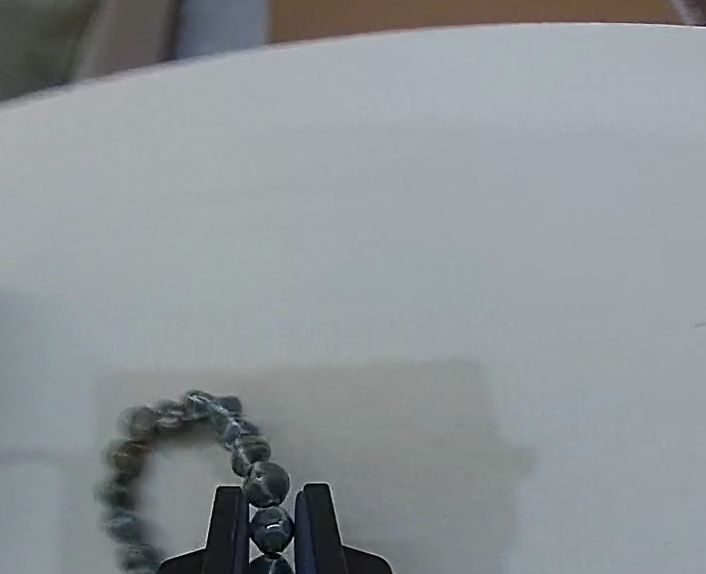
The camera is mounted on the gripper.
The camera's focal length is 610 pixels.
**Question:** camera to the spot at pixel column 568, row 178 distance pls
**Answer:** Around 18.4 centimeters

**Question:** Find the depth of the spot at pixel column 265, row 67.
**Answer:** Around 22.4 centimeters

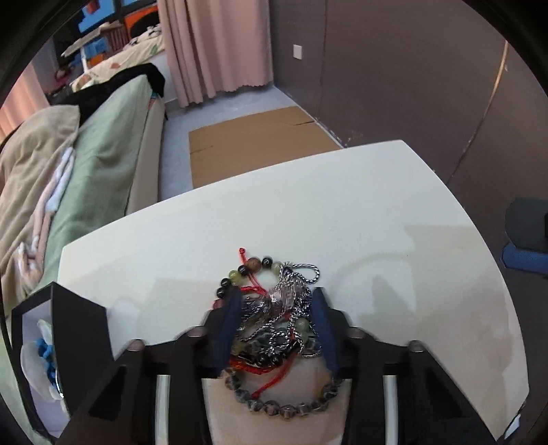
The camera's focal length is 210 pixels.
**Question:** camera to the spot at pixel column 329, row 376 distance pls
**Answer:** Around 10.3 centimeters

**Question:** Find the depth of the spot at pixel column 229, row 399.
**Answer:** Around 9.7 centimeters

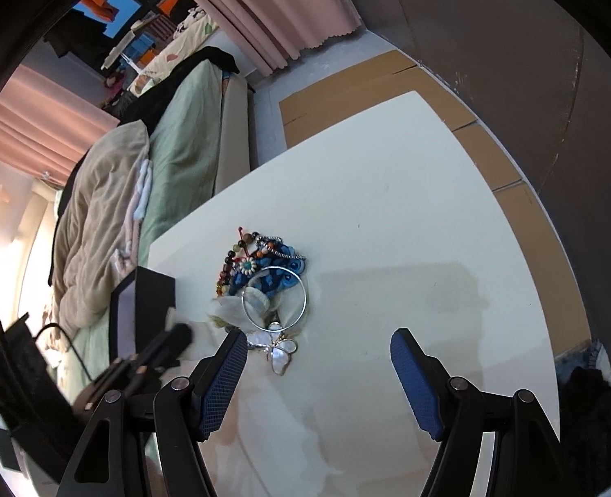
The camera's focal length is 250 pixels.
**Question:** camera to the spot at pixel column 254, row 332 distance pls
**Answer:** Around 18.6 centimeters

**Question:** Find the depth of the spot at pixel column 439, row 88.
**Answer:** Around 70.6 centimeters

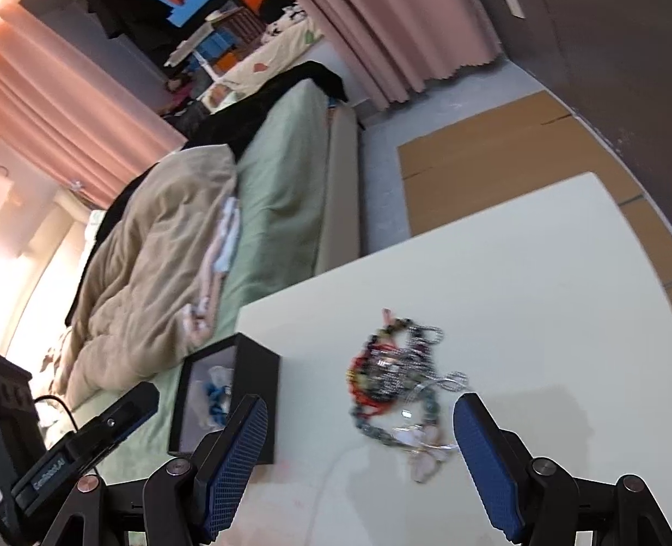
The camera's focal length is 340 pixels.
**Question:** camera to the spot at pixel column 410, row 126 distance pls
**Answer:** Around 136.0 centimeters

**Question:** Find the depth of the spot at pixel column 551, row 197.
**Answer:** Around 24.2 centimeters

